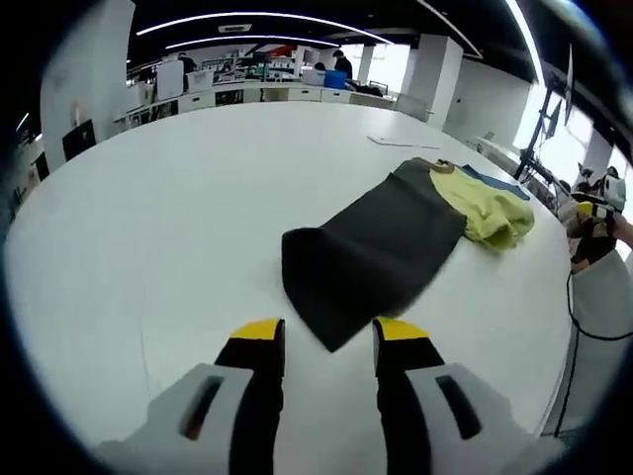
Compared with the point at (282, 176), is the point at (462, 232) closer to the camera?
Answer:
yes
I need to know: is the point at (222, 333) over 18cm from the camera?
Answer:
no
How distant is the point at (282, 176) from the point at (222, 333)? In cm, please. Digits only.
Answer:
21.6
